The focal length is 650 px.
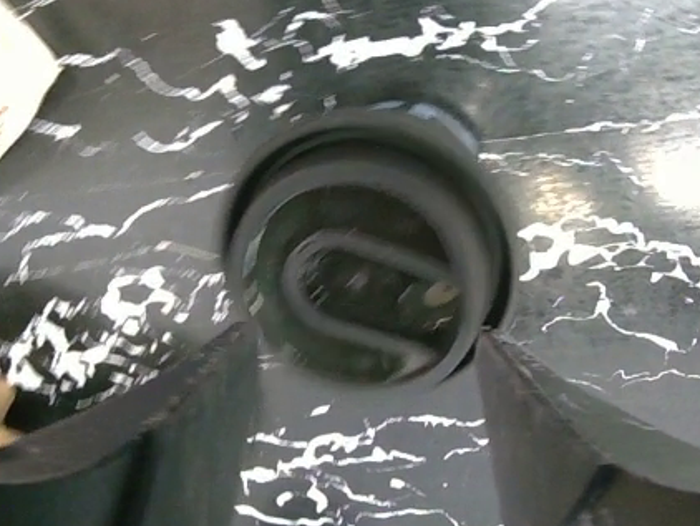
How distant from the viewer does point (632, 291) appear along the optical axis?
0.909ft

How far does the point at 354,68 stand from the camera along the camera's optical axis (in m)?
0.26

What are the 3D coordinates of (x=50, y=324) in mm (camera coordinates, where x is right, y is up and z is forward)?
(-161, -33, 352)

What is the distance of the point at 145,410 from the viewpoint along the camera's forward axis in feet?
0.30

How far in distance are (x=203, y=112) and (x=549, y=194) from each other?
153 mm

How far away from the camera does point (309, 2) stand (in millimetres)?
256

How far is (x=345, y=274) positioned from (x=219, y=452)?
0.07 m

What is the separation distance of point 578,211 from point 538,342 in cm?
6.6

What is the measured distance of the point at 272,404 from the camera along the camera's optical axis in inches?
13.53

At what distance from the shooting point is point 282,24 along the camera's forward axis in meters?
0.26

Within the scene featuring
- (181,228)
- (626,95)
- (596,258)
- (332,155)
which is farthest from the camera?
(181,228)

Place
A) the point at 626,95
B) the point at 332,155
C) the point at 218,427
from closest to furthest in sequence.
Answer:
the point at 218,427 < the point at 332,155 < the point at 626,95

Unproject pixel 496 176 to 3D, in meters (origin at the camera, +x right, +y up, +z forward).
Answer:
(0.062, 0.036, 0.269)

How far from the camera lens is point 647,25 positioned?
0.23 metres

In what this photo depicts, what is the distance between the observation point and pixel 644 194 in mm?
259

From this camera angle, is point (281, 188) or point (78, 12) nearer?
point (281, 188)

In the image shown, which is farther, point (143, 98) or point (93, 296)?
point (93, 296)

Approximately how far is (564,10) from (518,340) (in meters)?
0.14

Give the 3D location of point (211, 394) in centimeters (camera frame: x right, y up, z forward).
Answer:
(-2.3, -2.2, 10.8)

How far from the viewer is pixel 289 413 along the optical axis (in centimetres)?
34.4

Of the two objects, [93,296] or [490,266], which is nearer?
[490,266]

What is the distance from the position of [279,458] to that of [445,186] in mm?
242

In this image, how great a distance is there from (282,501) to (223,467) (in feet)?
0.90
